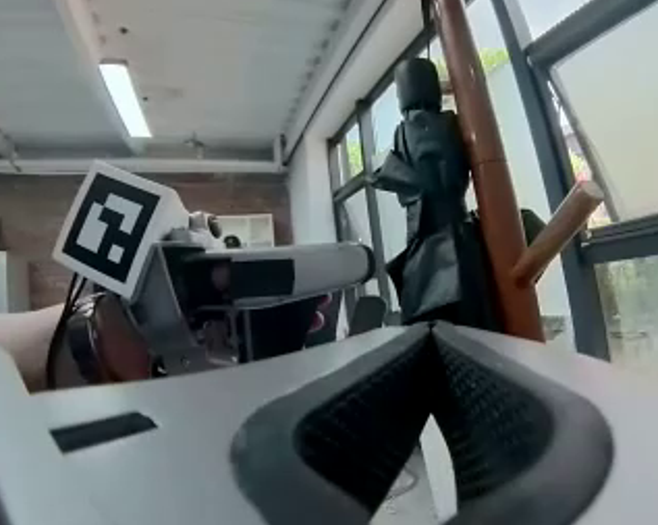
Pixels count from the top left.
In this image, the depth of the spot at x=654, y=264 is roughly 2.2 feet.
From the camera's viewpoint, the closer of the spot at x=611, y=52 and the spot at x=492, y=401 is the spot at x=492, y=401.
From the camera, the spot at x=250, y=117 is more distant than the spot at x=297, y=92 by 1.4 feet.
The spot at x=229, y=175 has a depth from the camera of 12.8 feet.
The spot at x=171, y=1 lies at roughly 5.2 feet from the camera.
